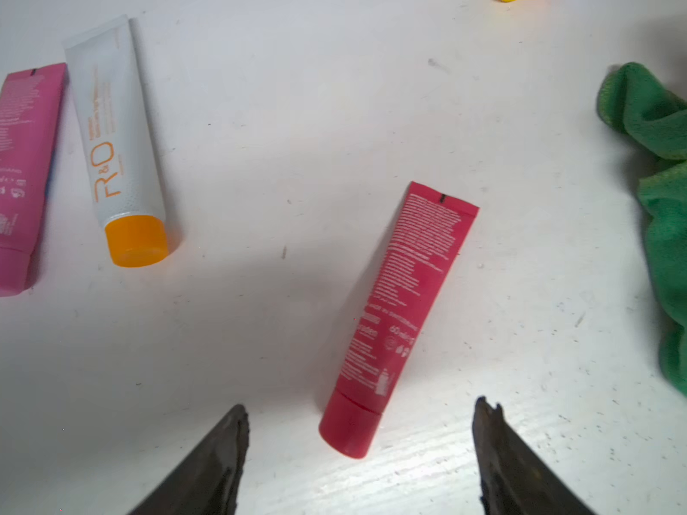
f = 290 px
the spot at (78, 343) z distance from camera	18.2 centimetres
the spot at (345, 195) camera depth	18.8 centimetres
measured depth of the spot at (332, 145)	19.4 centimetres
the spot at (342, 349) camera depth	17.3 centimetres
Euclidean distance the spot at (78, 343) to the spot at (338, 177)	18.5 centimetres
